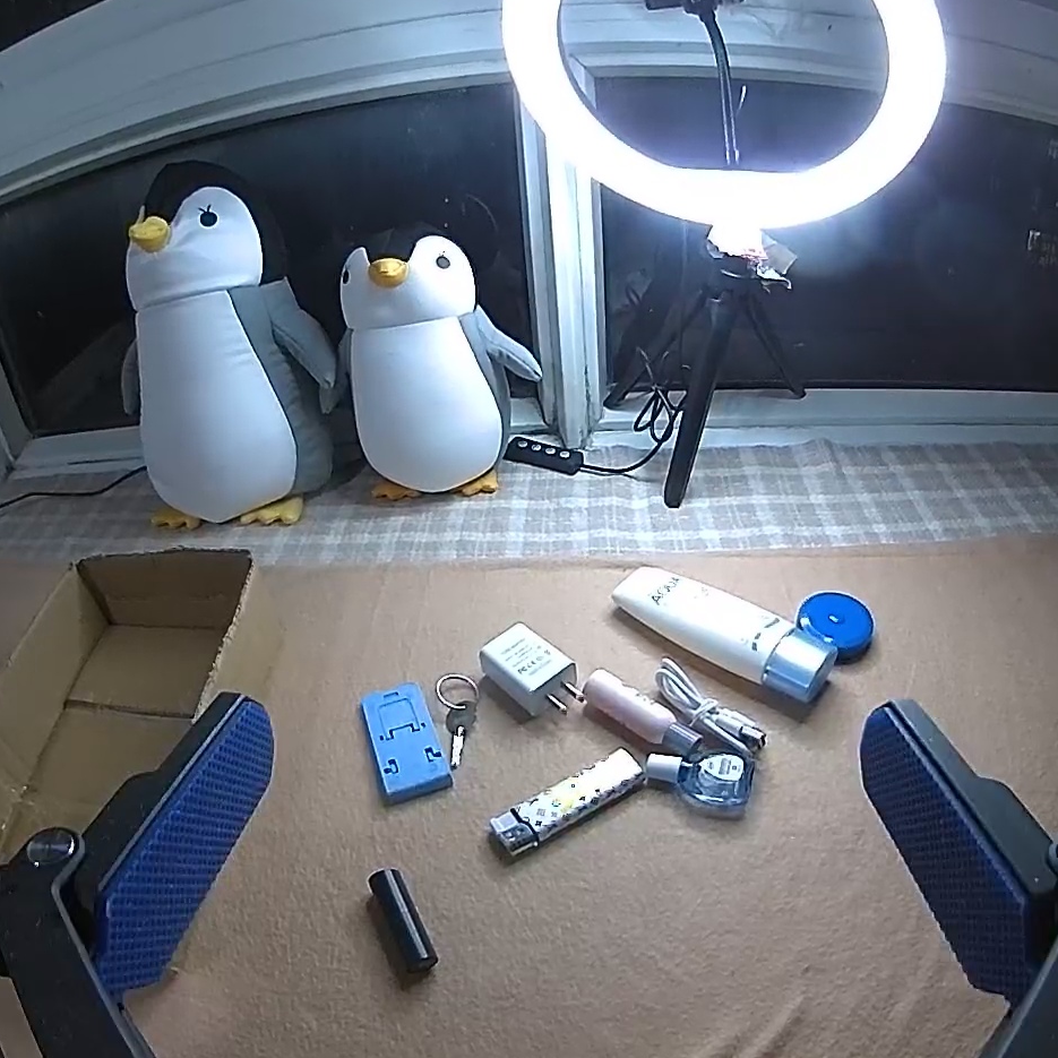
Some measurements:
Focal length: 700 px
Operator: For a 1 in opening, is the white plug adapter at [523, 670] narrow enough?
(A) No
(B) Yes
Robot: A
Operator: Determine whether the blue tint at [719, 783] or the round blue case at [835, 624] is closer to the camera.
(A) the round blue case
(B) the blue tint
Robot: B
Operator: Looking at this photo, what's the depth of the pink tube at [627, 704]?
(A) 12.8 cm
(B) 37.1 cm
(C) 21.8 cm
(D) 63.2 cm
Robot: B
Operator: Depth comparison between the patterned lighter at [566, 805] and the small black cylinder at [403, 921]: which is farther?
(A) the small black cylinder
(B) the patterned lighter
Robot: B
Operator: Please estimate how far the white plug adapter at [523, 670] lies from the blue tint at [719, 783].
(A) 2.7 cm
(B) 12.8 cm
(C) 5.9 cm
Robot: B
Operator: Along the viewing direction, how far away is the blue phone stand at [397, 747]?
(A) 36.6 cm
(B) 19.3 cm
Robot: A
